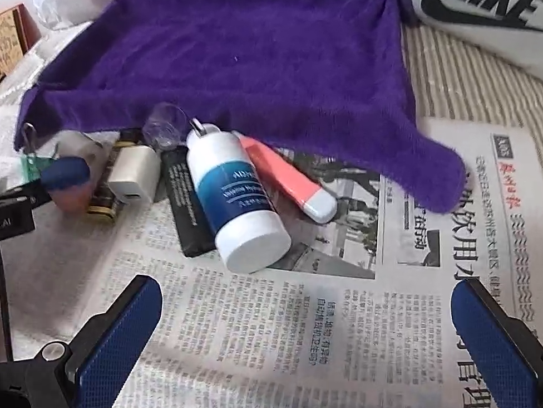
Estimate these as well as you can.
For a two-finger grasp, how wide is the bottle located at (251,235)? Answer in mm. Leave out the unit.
33
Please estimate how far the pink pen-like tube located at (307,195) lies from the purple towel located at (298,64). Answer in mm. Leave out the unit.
134
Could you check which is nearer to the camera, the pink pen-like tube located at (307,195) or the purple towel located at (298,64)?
pink pen-like tube
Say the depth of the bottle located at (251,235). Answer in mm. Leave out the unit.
152
